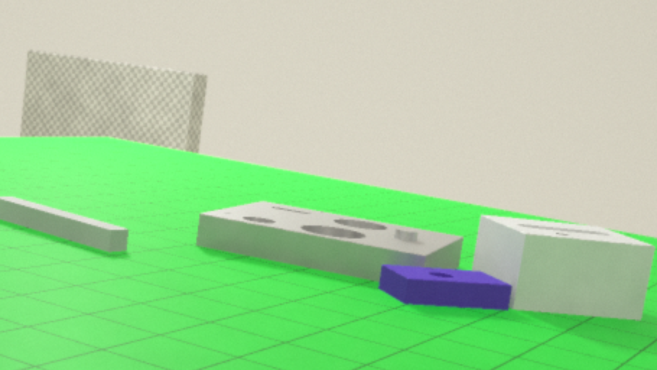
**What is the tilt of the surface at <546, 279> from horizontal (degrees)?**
90

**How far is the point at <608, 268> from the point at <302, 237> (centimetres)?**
20

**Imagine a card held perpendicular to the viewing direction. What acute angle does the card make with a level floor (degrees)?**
84

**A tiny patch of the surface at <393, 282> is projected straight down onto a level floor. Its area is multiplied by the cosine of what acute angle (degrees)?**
90

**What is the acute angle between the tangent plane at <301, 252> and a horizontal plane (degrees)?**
90

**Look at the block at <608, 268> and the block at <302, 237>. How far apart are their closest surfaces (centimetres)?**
2

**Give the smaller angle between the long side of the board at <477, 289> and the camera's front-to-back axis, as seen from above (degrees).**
69

